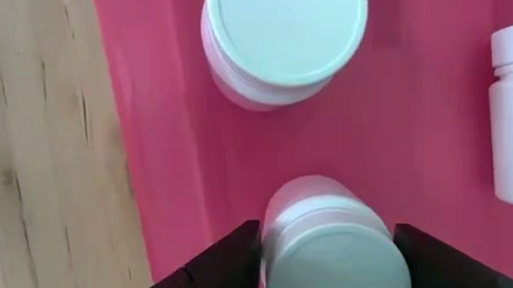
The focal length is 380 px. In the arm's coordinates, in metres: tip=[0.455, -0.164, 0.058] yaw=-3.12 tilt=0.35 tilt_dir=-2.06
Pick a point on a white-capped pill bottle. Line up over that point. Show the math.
White-capped pill bottle: at (334, 270)
Going straight down, the gripper lands at: (333, 243)
Offset right in the image ≈ -0.005 m
Offset up in the image ≈ -0.003 m
Image right, in the arm's axes = (cos(yaw), sin(yaw)) = (cos(-3.12), sin(-3.12)) = (-1.000, -0.022)
Image up, in the arm's axes = (-sin(yaw), cos(yaw)) = (0.022, -1.000)
Move = offset right · image right + offset up · image up = -0.005 · (-1.000, -0.022) + (-0.003) · (0.022, -1.000) = (0.005, 0.003) m
Goal = tip + move = (0.455, -0.164) + (0.005, 0.003) = (0.460, -0.161) m
Distance to move = √(0.005² + 0.003²) = 0.006 m
Already lined up (within 0.02 m)? 0.006 < 0.02, so yes
